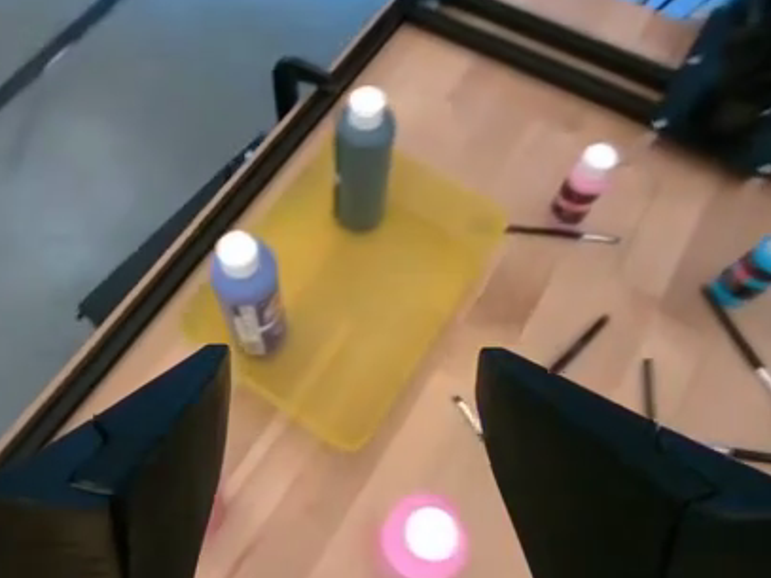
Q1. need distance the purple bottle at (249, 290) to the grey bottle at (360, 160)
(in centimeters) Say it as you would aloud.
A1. fifteen centimetres

